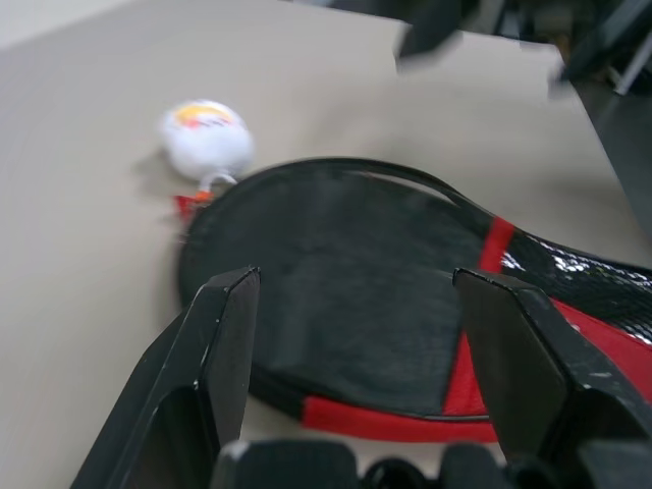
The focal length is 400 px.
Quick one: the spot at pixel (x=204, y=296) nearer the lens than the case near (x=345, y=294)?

Yes

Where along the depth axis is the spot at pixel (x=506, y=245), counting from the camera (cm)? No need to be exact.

Somewhere near 24 cm.

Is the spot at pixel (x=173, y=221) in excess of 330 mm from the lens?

No

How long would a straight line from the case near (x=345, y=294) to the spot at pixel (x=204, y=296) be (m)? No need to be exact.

Straight line: 0.14 m.

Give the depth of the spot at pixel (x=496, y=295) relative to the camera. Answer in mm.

Depth: 83 mm.

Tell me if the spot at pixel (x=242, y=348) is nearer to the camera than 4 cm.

No

